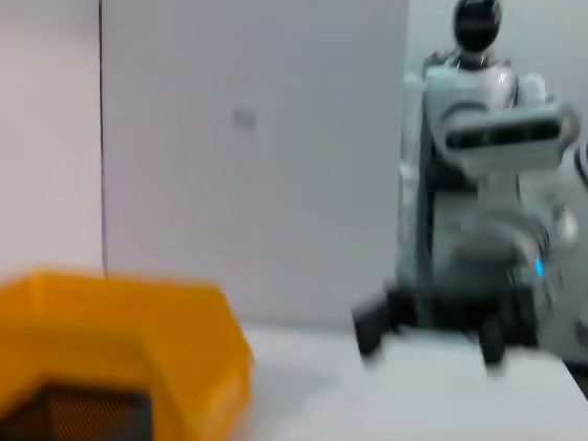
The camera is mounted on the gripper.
Could you work out the distance between pixel (160, 413) and pixel (146, 406)?
A. 0.08 metres B. 0.05 metres
Answer:
A
Is it pixel (307, 179) or pixel (491, 105) that's closer to the camera?
A. pixel (307, 179) B. pixel (491, 105)
Answer:
A
Depth ordering question: pixel (209, 380) in front of pixel (408, 202) relative to the camera?
A. No B. Yes
Answer:
B
Can you tell if pixel (413, 57) is more than 1.8 metres away from the camera?
A. No B. Yes
Answer:
B
depth from camera for pixel (160, 413)
A. 0.44 metres B. 0.75 metres
Answer:
A
Please report the distance between the lens and pixel (146, 406).
A. 0.36 metres B. 0.25 metres
Answer:
A
